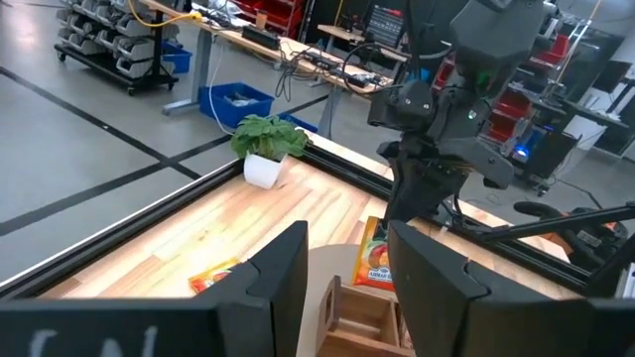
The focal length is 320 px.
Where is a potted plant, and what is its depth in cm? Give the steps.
Position in the image: (268, 138)
Edge pixels: (244, 166), (286, 121)
Size in the image = sqrt((286 - 244)^2 + (166 - 121)^2) = 62 px
Real size: about 11.3 cm
Distance = focal length * real size / size in the image = 320 * 11.3 / 62 = 58.3 cm
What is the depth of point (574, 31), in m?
3.456
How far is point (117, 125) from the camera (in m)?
2.222
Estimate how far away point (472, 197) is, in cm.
294.9
